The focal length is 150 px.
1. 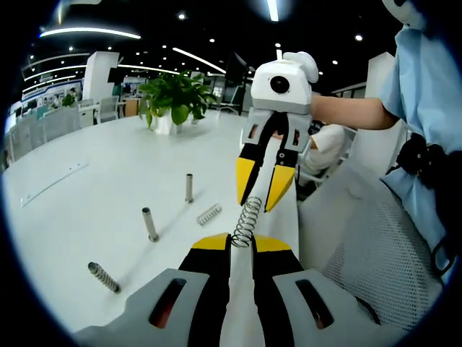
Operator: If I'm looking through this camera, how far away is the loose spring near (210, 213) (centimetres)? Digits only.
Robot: 25.5
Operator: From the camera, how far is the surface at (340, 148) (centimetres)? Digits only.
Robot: 90.7
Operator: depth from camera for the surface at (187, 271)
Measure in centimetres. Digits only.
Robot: 6.2
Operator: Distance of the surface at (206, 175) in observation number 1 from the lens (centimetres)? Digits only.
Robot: 38.7
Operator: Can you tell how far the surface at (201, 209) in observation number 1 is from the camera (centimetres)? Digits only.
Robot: 27.0
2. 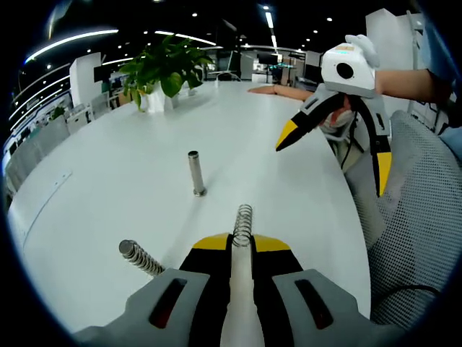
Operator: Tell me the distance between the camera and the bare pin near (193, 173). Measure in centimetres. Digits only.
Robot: 16.6
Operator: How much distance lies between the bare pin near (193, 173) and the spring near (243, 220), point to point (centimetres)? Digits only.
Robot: 7.5
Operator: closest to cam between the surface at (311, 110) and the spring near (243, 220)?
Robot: spring near (243, 220)
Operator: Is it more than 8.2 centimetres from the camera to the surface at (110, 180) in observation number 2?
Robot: Yes
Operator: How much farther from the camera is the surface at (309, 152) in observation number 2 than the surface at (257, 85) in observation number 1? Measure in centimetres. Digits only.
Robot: 11.6
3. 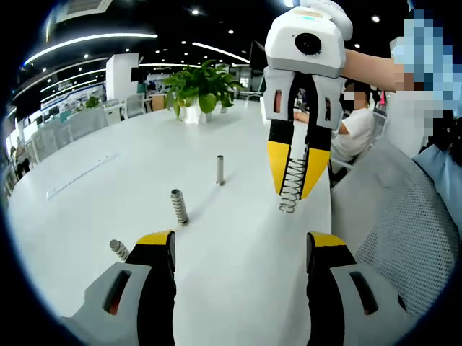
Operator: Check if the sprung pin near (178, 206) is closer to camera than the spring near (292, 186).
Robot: No
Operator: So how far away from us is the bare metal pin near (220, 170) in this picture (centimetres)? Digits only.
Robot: 27.6
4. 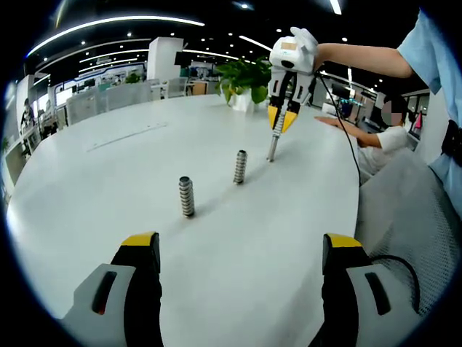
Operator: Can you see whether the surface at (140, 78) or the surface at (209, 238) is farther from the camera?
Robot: surface at (140, 78)
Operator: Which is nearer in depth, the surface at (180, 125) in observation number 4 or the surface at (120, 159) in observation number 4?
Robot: surface at (120, 159) in observation number 4
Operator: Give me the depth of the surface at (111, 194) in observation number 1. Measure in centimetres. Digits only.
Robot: 23.1
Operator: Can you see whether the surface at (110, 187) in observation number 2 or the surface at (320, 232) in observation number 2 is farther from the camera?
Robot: surface at (110, 187) in observation number 2
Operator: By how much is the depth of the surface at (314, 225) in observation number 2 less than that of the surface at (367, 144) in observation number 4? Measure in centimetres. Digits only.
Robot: 54.0
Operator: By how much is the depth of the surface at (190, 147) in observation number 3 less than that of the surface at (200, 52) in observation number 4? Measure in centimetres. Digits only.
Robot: 433.5
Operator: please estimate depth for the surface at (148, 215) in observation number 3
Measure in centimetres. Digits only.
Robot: 20.5
